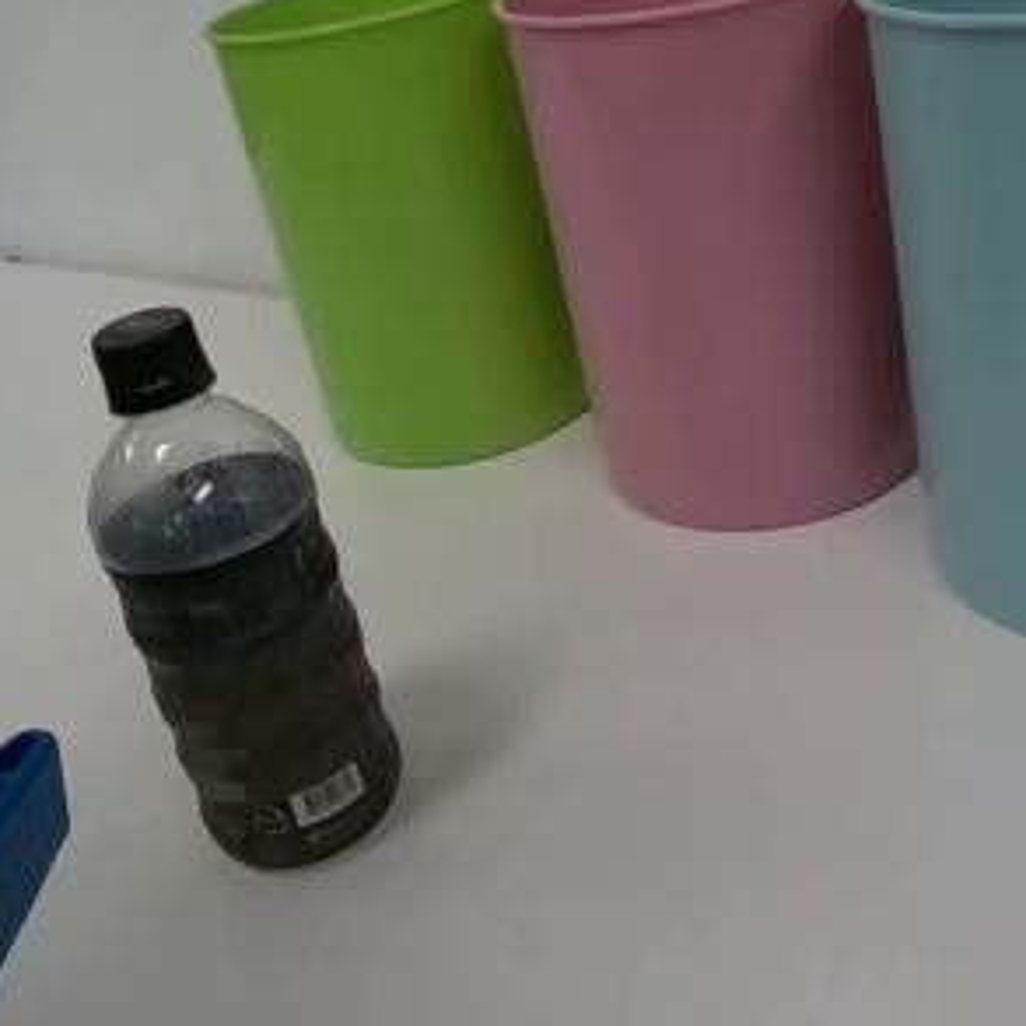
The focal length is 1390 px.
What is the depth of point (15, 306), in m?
1.06
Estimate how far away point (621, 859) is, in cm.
42.8
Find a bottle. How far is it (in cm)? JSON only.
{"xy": [215, 548], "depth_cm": 40.1}
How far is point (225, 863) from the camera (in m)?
0.46
